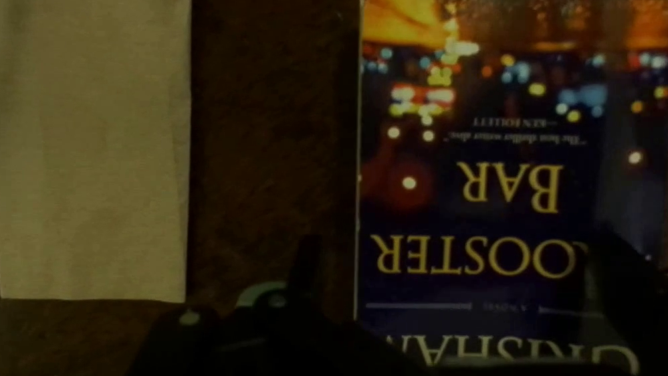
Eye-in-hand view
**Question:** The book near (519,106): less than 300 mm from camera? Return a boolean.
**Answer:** true

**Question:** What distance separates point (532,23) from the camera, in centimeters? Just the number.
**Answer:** 15.0

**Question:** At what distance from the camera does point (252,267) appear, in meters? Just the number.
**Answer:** 0.209

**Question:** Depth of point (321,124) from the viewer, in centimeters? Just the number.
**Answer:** 19.7

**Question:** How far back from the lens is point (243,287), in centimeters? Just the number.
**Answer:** 21.1

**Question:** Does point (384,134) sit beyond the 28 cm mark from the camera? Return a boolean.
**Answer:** false

